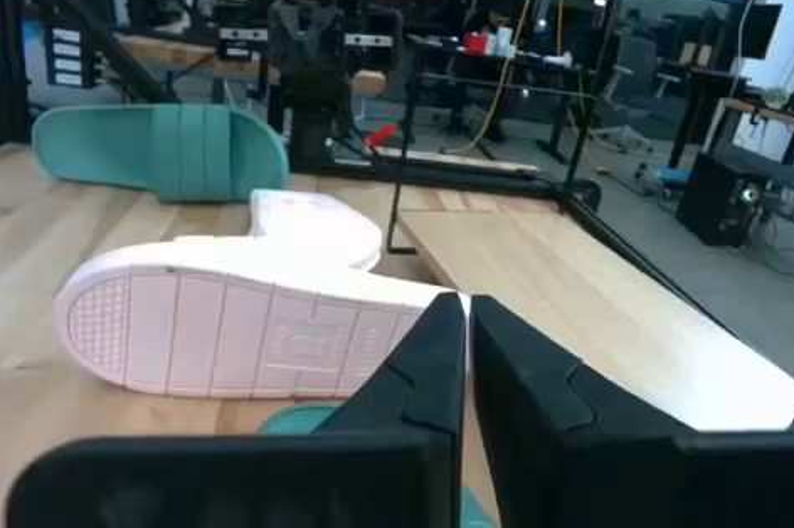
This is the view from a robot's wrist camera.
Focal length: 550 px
[request] Looking at the teal slide seen at (195,152), how wide is it? Reply in plain English.
[reply] Looks like 3.8 in.
[request] Let me know the length of the teal slide seen at (195,152). Reply in plain English.
[reply] I'd say 10.1 in.
[request] Which is closer to where the photo was taken from, the pale pink rubber slide seen at (229,318) or the teal slide seen at (195,152)? Reply in plain English.
[reply] The pale pink rubber slide is closest.
